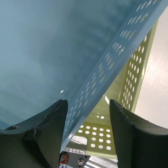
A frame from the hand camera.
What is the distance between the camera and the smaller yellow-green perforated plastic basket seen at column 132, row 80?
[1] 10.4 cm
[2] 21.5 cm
2
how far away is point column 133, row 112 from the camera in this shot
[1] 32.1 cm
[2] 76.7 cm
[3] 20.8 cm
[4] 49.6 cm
3
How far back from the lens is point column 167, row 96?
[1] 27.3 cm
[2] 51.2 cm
1
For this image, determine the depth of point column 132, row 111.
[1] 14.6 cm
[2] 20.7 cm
2
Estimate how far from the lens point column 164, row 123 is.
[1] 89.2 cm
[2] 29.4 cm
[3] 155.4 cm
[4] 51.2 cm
2
